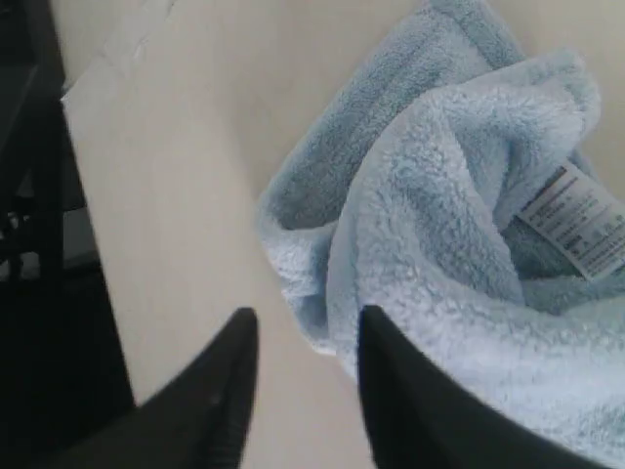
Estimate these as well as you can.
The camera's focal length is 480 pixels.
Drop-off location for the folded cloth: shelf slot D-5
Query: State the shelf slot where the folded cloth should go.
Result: The folded cloth should go in shelf slot D-5.
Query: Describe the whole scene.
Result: A crumpled light-blue towel with a white printed tag lies on a pale, smooth surface. Two dark, blurry gripper fingers reach in from the bottom of the view. Beyond the edge of the surface on the left, the area is dark.
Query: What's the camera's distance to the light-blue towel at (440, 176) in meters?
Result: ~0.169 m
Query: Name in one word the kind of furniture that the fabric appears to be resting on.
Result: Table
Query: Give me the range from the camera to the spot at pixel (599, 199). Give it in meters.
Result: ~0.188 m
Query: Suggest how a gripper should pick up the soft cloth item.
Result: Pinch a raised fold gently.
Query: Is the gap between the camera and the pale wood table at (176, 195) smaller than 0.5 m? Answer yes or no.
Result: Yes
